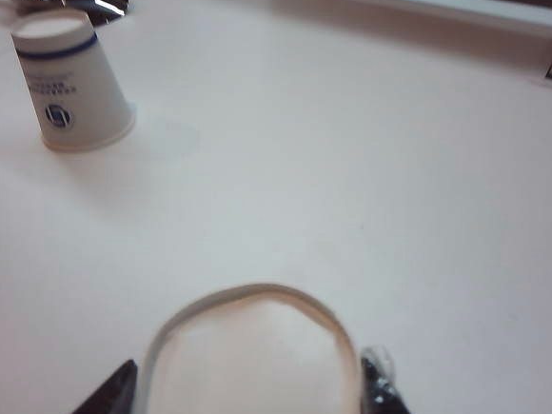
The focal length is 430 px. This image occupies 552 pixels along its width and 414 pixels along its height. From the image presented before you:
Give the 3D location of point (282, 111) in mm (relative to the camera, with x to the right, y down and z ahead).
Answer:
(5, -83, 374)

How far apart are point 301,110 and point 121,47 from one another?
0.804 ft

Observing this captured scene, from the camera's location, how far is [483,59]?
427mm

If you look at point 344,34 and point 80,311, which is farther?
point 344,34

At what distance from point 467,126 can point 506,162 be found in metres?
0.050

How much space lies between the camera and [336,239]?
26.3 cm

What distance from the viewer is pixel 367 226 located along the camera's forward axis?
27.1 centimetres

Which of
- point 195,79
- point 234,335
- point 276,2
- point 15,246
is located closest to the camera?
point 234,335

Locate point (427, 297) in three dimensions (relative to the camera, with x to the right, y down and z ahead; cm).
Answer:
(8.1, 4.8, 23.0)

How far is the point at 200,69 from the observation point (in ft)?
1.451

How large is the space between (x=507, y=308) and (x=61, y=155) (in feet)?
1.062

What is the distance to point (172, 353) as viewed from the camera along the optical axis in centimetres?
10.2

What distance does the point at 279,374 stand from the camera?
0.320 feet

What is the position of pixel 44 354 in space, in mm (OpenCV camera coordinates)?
(-114, 72, 220)

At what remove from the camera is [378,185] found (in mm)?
298

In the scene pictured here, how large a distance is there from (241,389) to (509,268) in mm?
200

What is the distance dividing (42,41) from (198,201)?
15.0 cm

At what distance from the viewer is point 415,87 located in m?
0.393

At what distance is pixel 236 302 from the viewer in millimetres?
110

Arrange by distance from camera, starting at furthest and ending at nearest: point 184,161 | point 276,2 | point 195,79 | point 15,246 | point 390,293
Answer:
1. point 276,2
2. point 195,79
3. point 184,161
4. point 15,246
5. point 390,293

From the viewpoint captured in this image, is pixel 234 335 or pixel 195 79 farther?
pixel 195 79

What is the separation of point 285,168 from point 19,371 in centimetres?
19.7

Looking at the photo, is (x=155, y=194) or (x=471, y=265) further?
(x=155, y=194)
